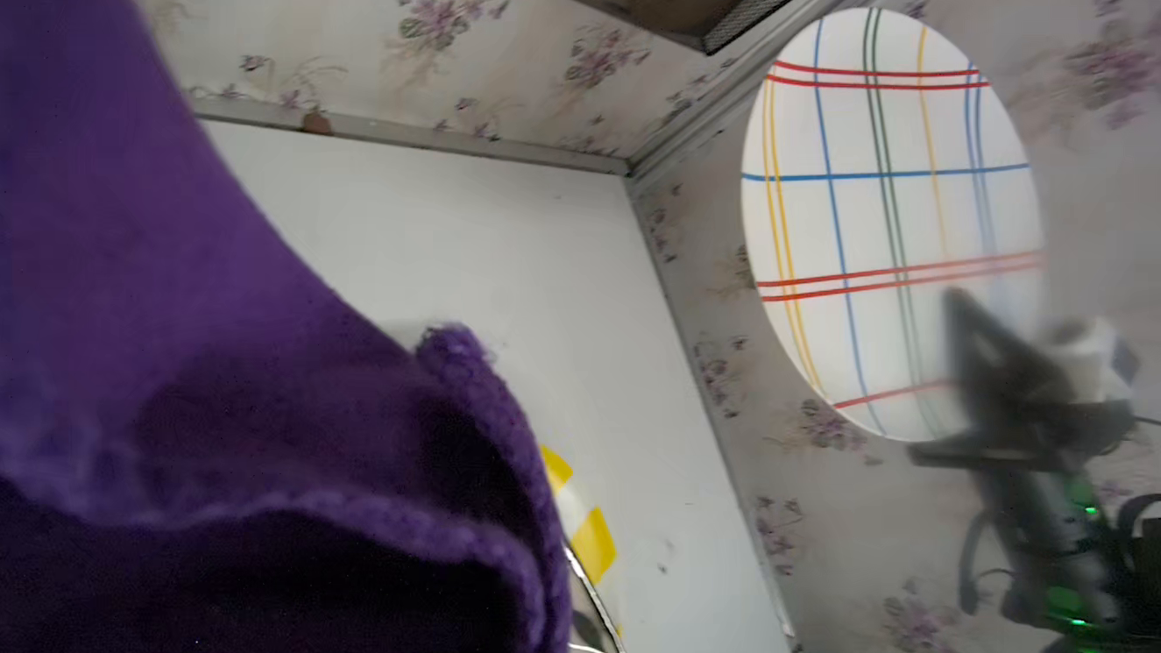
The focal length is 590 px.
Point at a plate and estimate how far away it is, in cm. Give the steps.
Position in the image: (888, 188)
Opposite edges: (857, 9), (926, 438)
Span in pixels = sqrt((926 - 857)**2 + (438 - 9)**2) = 435 px
Physical span ~ 25.5 cm
Distance = focal length * physical span / span in pixels = 590 * 25.5 / 435 = 34.6 cm
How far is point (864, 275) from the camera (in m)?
0.350
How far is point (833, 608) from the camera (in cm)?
76.1
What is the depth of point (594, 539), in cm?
45.4
